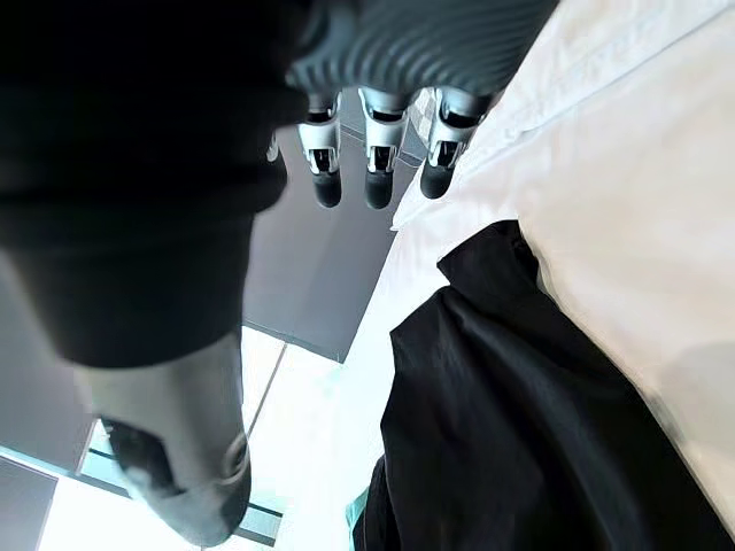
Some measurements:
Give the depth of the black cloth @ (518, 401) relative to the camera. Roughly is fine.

The depth is 0.21 m.

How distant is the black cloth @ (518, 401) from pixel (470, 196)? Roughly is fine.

That's roughly 0.40 m.

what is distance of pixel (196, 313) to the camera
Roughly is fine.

Somewhere near 0.06 m.

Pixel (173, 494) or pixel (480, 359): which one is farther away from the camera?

Probably pixel (480, 359).

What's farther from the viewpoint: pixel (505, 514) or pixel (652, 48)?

Pixel (652, 48) is the more distant one.

